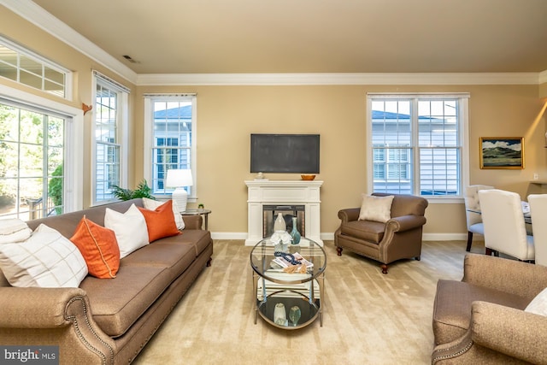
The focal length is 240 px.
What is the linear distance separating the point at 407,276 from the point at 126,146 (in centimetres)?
457

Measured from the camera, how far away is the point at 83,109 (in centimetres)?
316

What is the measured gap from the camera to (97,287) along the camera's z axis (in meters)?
1.52

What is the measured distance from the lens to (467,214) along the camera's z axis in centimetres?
366

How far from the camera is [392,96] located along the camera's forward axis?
4.30 m

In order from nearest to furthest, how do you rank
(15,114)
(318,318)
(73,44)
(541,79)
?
(318,318)
(15,114)
(73,44)
(541,79)

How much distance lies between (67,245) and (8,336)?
50cm

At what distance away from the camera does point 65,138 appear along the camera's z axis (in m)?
3.04

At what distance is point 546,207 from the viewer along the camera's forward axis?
6.97 ft

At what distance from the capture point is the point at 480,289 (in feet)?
4.98

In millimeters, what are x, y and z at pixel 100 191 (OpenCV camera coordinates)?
(-2544, 138, 3592)

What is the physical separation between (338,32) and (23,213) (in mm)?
4045

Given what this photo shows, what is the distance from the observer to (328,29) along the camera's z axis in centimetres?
289

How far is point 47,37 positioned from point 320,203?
4.16m

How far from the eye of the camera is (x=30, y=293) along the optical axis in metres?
1.12

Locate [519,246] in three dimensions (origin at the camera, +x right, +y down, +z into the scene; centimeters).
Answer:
(249, 65, 247)

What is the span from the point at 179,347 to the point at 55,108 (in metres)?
2.91

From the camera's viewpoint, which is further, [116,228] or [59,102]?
[59,102]

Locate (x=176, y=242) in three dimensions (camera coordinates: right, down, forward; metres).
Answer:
(-1.01, 0.62, 2.55)

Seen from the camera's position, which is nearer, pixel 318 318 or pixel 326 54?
pixel 318 318

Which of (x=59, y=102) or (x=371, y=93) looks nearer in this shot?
(x=59, y=102)

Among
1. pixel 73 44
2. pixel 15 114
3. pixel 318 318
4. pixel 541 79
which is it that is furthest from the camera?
pixel 541 79

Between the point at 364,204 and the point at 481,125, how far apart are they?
8.95ft
